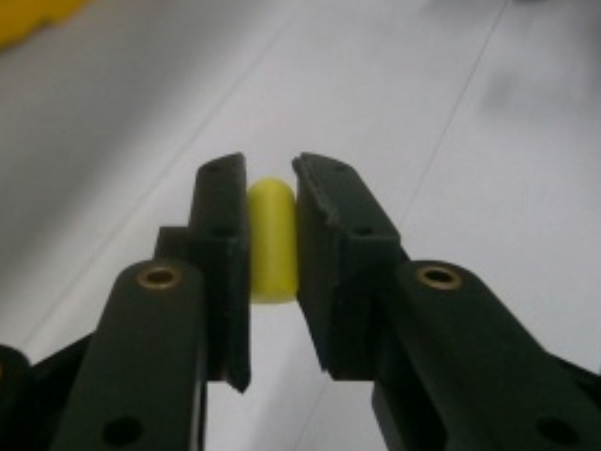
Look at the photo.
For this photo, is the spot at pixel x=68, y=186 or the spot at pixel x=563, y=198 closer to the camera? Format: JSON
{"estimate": "spot at pixel x=68, y=186"}
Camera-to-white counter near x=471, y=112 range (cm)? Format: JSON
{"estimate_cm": 25.7}
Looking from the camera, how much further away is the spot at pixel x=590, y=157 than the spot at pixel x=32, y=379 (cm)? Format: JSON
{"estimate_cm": 19.3}
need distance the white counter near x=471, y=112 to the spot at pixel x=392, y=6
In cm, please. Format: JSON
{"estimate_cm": 8.1}
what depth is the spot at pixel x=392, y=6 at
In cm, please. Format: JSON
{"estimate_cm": 29.4}
